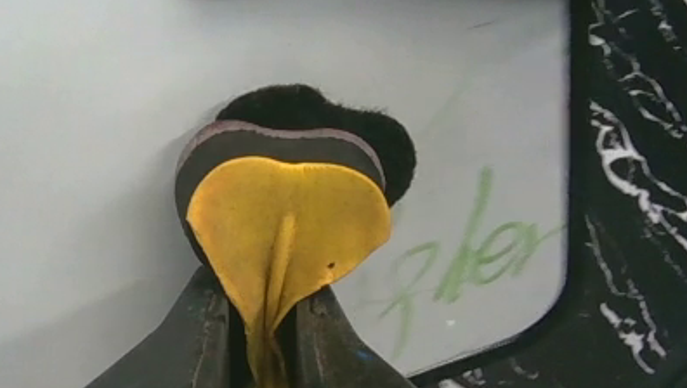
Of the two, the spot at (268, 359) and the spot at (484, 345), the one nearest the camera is the spot at (268, 359).
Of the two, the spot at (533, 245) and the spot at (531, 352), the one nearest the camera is the spot at (533, 245).
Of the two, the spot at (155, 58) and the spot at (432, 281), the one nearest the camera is the spot at (155, 58).
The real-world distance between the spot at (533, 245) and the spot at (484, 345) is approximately 29 millimeters.
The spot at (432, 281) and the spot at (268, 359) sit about 57 millimeters from each other.
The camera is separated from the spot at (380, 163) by 130 millimeters.
